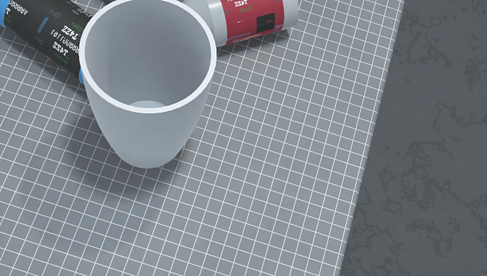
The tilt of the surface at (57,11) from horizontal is 4°.
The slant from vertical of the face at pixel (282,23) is 9°.
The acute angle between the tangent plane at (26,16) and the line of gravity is 51°.
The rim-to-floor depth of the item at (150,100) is 14.2 centimetres.
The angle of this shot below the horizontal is 65°.
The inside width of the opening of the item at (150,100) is 9.1 centimetres.
